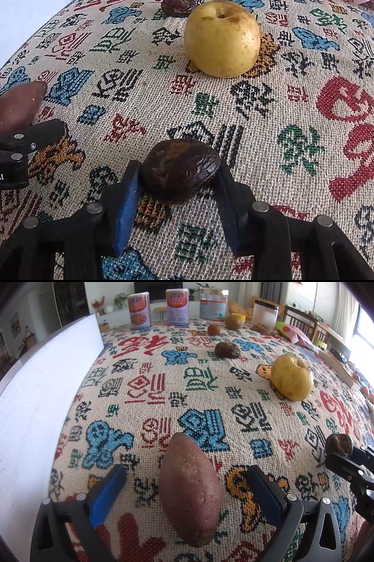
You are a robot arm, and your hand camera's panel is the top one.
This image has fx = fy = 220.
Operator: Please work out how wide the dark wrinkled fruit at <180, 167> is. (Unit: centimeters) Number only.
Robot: 3.5
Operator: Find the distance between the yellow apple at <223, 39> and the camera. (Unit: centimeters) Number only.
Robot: 14.7
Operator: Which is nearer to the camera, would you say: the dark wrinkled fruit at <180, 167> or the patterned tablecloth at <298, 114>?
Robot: dark wrinkled fruit
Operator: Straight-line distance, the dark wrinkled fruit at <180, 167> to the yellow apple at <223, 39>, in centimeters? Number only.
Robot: 9.5
